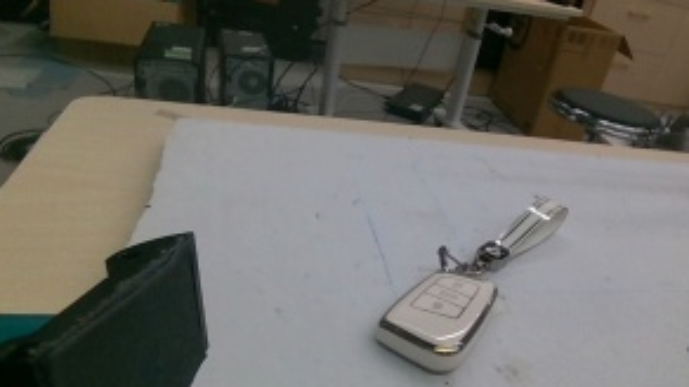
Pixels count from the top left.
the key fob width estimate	38 mm.
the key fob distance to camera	232 mm.
